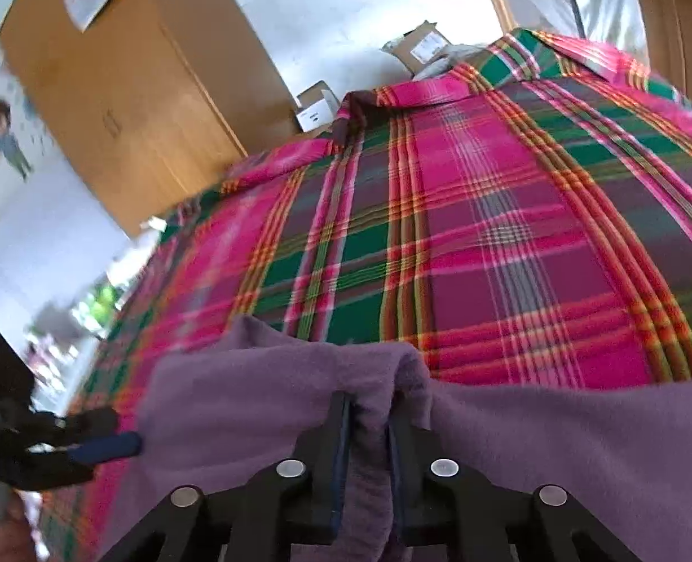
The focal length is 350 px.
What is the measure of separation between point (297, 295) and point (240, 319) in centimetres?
4.6

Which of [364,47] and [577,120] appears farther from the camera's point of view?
[364,47]

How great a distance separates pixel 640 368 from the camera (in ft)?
0.35

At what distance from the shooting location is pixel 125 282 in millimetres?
932

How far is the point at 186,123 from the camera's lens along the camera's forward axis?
1.00m

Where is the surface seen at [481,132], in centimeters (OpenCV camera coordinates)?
(13.5, -15.5, 31.4)

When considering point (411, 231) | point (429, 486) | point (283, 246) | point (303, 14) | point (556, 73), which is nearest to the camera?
point (429, 486)

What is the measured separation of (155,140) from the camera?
3.458 ft

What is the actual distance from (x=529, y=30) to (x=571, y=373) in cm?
44.4

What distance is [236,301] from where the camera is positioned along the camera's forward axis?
291 millimetres

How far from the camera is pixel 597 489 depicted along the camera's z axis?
0.07m

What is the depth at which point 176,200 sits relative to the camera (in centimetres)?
124.9

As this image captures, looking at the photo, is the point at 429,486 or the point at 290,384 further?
the point at 290,384

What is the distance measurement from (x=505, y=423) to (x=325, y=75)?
1593 millimetres

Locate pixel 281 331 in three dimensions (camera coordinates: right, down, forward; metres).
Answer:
(-0.044, 0.034, 0.235)

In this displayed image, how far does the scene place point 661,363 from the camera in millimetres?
102

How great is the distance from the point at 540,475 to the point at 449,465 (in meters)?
0.05

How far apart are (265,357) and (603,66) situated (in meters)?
0.50

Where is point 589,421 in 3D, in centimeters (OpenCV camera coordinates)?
(8.3, 4.7, 9.0)

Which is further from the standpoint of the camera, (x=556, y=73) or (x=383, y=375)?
(x=556, y=73)

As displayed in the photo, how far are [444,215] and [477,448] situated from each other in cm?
17.5

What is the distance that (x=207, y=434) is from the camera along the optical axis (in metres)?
0.16

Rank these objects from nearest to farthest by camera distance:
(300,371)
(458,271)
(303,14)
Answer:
1. (300,371)
2. (458,271)
3. (303,14)
